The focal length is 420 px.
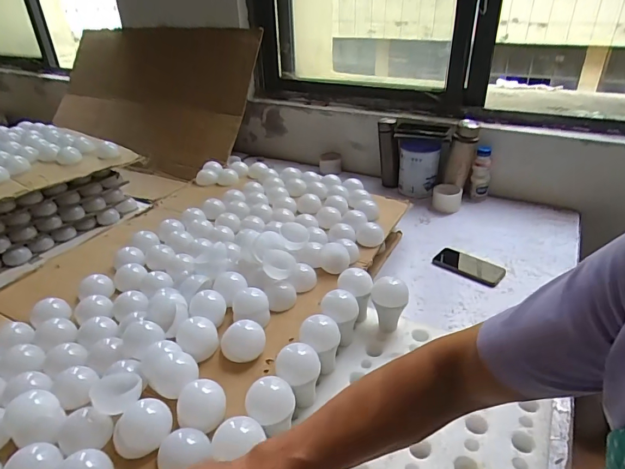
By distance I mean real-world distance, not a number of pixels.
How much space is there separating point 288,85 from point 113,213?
88.5 cm

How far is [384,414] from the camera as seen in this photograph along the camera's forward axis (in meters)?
0.396

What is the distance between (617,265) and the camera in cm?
28.8

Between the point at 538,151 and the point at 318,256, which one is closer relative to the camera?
the point at 318,256

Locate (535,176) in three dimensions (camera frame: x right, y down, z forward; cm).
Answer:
(73.4, -18.9, 138.3)

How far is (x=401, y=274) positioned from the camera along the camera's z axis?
1.080 m

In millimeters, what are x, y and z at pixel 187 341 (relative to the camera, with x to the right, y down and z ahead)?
(-201, 172, 676)

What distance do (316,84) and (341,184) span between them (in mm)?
659

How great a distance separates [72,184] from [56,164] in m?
0.096

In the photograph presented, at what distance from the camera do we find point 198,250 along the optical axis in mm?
937

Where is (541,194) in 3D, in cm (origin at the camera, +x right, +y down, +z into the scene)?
(76.5, -13.2, 140.3)

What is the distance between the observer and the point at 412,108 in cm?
151.5

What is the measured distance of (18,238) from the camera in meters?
1.178

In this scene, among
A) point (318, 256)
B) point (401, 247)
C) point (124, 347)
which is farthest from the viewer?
point (401, 247)

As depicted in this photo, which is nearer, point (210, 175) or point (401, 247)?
point (401, 247)

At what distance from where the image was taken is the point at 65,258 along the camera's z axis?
0.982 m

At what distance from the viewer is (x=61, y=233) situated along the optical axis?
1271 millimetres

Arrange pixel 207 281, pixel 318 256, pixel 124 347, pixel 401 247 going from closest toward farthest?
pixel 124 347 → pixel 207 281 → pixel 318 256 → pixel 401 247

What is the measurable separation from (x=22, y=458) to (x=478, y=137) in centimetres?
135.7

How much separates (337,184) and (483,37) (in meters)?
0.726

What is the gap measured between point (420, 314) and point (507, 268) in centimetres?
31.7

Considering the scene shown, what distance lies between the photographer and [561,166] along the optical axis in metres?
1.360

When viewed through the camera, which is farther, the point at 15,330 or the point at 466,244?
the point at 466,244
